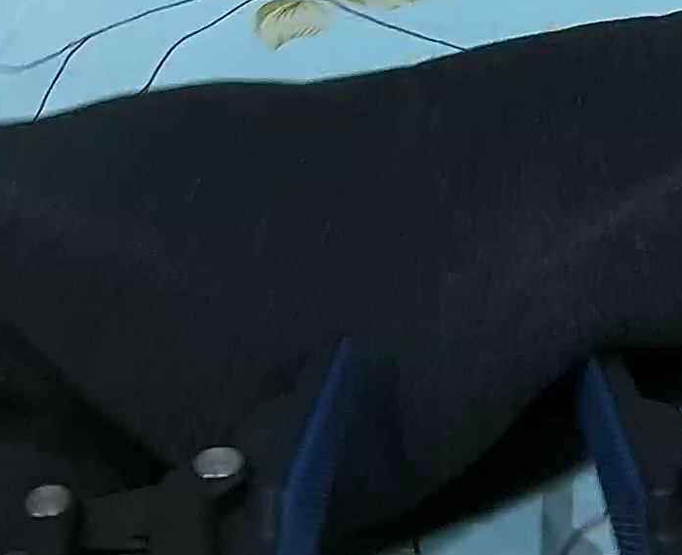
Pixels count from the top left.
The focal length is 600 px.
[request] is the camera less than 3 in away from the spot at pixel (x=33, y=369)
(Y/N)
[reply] N
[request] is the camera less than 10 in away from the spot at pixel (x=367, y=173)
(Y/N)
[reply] Y
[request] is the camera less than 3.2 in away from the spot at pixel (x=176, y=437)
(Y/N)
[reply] N
